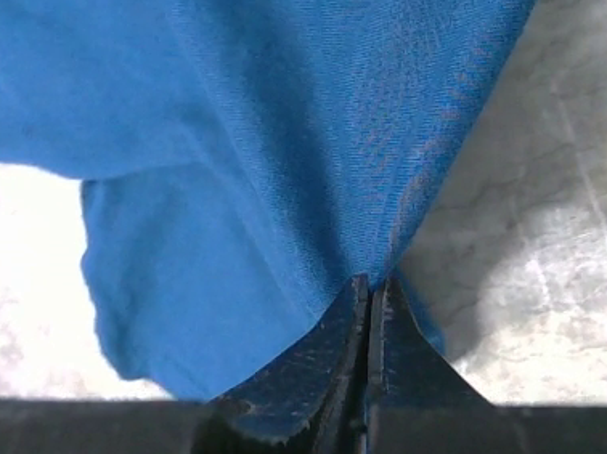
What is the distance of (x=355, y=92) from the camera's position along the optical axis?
18.4 centimetres

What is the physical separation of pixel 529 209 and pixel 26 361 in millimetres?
378

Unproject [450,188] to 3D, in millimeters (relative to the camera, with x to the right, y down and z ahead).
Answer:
(43, -11, 181)

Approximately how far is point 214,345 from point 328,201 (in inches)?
4.60

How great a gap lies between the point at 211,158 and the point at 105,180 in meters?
0.07

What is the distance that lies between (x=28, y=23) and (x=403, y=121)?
18.8 cm

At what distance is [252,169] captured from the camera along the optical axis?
0.21 meters

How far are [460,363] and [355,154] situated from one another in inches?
3.07

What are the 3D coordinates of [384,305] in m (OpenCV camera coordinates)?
(0.016, 0.015, 0.120)

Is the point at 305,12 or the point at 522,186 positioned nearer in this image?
the point at 522,186

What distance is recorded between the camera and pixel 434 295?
0.20 metres

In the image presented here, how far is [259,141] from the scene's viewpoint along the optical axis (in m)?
0.21

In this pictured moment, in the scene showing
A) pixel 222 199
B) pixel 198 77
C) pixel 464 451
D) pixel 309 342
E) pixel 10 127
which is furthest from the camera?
pixel 10 127

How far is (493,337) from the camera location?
0.633 feet

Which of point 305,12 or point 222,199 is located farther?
point 222,199

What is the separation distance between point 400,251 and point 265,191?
0.05m

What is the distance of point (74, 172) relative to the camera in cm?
29.4

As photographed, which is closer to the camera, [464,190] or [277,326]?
[464,190]

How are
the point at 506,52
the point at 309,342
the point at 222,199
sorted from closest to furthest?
1. the point at 309,342
2. the point at 506,52
3. the point at 222,199

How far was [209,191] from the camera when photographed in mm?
254

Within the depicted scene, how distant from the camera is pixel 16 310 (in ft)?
1.37

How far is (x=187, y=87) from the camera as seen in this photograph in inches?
9.23

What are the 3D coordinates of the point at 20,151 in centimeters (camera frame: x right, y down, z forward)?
(-13.3, -3.6, 31.9)
